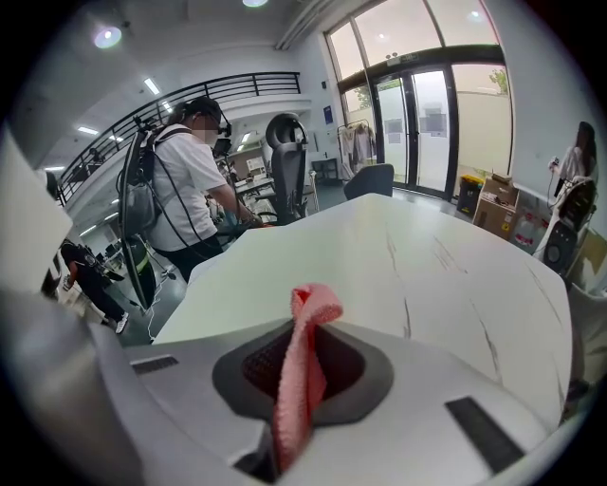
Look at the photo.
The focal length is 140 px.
> What's the distance to the spot at pixel 262,294 from the camera position?
about 24.2 cm
> For the log: distance between the spot at pixel 322,264 and the spot at pixel 307,265?
about 3.0 cm
> What is the depth value of the spot at pixel 402,164?
about 246.3 cm
> In this photo, does the spot at pixel 307,265 lie less than 60 cm from the point the shot was taken from? (Y/N)
Y
> Can you tell how far the spot at pixel 337,192 is from the camera?
about 330.6 cm
> Could you work out the distance between the spot at pixel 264,239 and the spot at pixel 402,164?
about 348.6 cm
> From where this photo was taken, how far away is the spot at pixel 205,278?
about 31.4 cm
